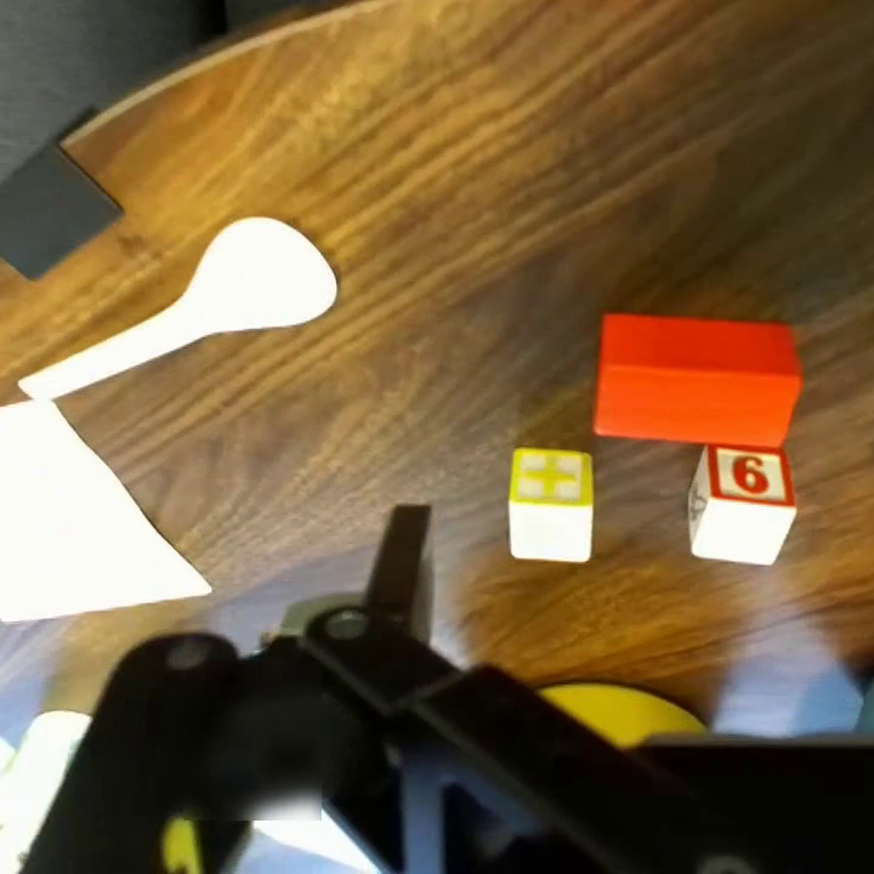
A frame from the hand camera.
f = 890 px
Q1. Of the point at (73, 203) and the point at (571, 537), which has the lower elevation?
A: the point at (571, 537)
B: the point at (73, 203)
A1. B

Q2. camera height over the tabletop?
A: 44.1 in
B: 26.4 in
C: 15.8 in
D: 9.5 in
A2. D

